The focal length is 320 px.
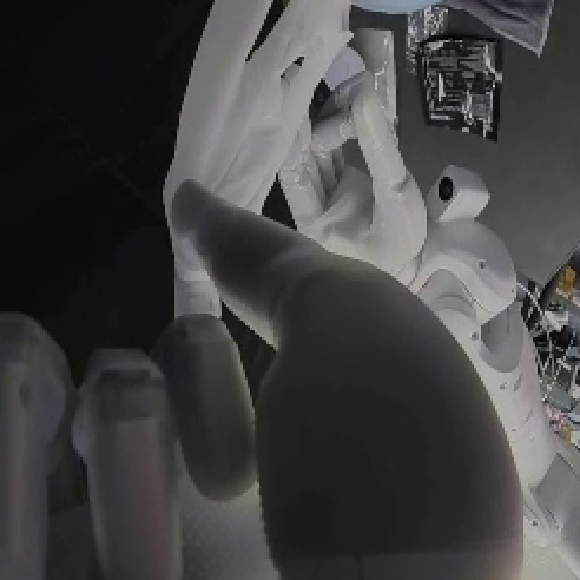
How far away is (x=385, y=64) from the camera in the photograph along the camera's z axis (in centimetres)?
46.0

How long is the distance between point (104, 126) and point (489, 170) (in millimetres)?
710

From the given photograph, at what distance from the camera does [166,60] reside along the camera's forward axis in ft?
1.857

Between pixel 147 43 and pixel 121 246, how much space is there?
34.6 cm

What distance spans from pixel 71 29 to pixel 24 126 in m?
0.152

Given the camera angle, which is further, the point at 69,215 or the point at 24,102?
the point at 69,215

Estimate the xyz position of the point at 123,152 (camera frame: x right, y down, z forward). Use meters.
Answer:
(-0.326, -0.229, 0.558)

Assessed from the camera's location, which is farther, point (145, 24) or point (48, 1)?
point (145, 24)

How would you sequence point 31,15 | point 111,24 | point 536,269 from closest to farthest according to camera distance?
point 31,15 → point 111,24 → point 536,269

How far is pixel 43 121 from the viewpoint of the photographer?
39.7cm

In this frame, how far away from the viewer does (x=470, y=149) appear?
1.646ft

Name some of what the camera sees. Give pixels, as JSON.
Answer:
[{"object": "mask", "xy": [265, 64]}]

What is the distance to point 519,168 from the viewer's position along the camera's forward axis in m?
0.463

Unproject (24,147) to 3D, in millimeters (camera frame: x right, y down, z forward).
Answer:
(-423, -199, 382)

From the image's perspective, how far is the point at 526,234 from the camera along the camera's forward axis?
0.562 m

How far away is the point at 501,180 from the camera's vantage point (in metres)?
0.509

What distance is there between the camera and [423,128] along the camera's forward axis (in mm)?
527

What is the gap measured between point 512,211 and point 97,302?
0.875 m
